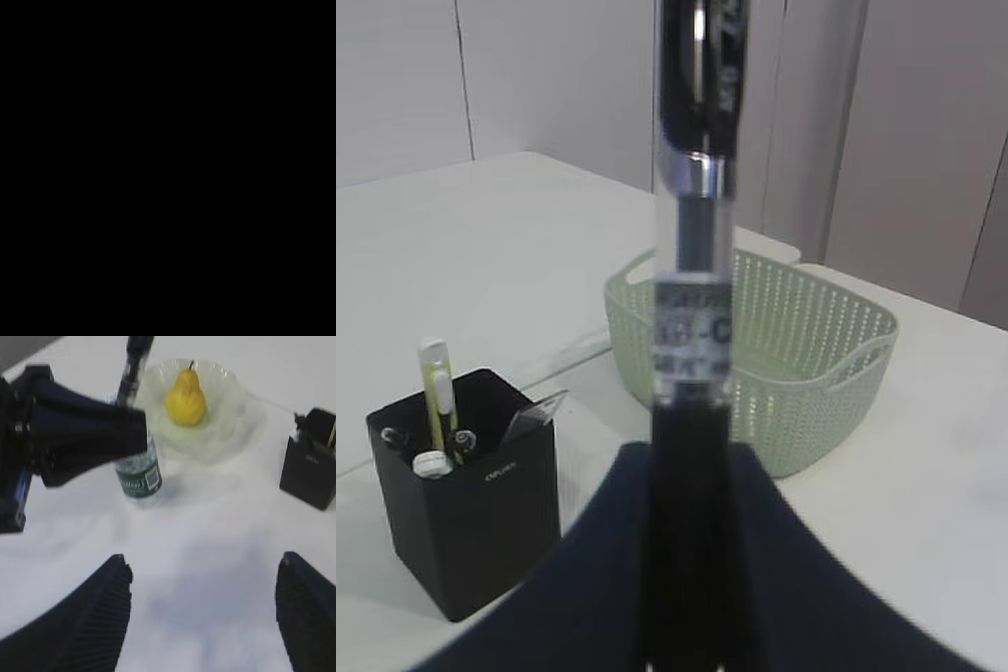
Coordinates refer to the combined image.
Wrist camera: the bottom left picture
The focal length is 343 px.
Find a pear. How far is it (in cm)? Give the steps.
Pixel: (186, 398)
Edge pixels: (177, 378), (193, 426)
Apparent size = sqrt((193 - 177)**2 + (426 - 378)**2) = 51 px
Physical size ~ 8.4 cm
Depth = focal length * physical size / apparent size = 343 * 8.4 / 51 = 56.5 cm
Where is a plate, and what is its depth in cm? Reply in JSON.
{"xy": [234, 420], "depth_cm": 62.4}
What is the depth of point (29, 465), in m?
0.238
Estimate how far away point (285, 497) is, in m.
0.516
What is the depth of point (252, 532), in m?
0.484
